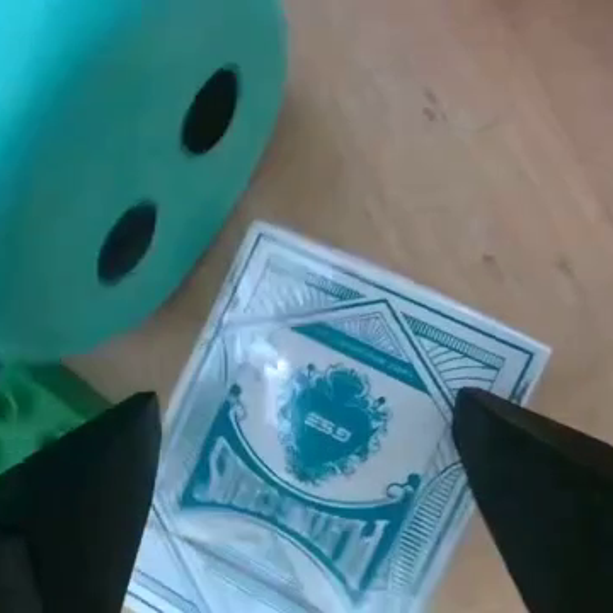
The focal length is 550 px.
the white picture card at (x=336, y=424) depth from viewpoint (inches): 4.8
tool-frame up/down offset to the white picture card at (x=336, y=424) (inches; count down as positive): +0.4
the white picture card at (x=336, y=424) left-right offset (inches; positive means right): +0.3
